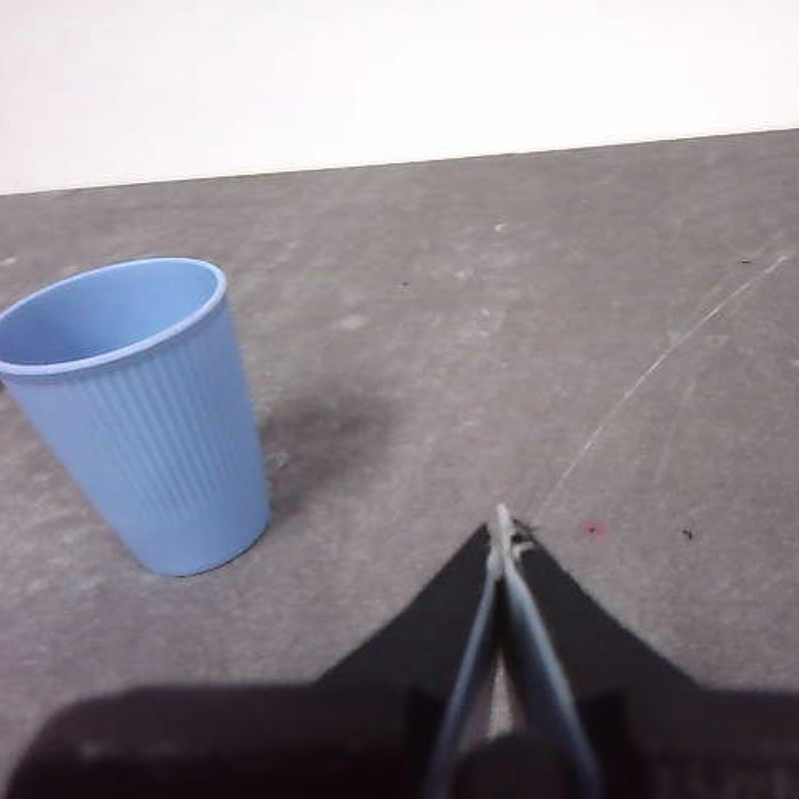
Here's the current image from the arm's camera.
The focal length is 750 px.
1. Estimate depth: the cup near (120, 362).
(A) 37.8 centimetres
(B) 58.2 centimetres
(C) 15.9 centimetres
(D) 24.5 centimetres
(D)
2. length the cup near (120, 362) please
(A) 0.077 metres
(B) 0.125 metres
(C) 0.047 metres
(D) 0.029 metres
(B)
